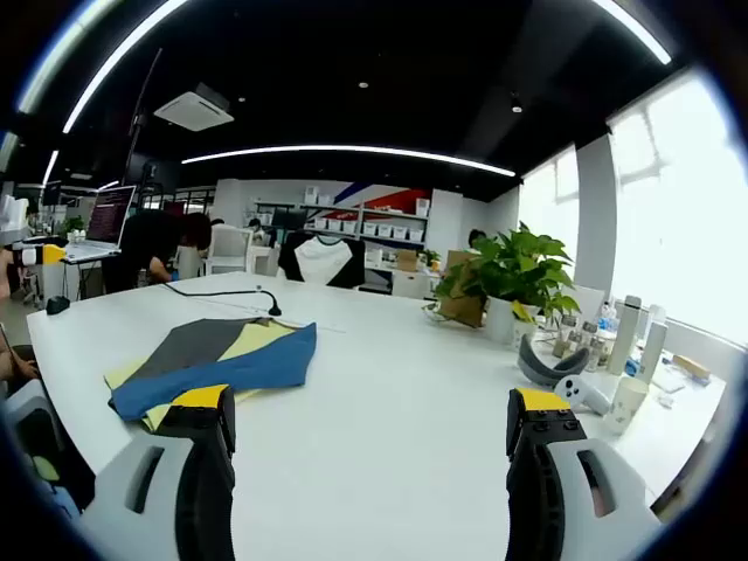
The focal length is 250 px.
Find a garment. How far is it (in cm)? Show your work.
Pixel: (307, 260)
Edges: (280, 254), (363, 266)
Span in the image = sqrt((363 - 280)^2 + (266 - 254)^2) = 84 px
True span ≈ 46.0 cm
Distance = focal length * true span / span in the image = 250 * 46.0 / 84 = 136.9 cm
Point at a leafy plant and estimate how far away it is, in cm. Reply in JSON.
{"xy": [518, 268], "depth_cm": 58.6}
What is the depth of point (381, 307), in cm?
91.3
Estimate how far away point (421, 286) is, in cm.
298.4
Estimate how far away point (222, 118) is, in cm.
232.8
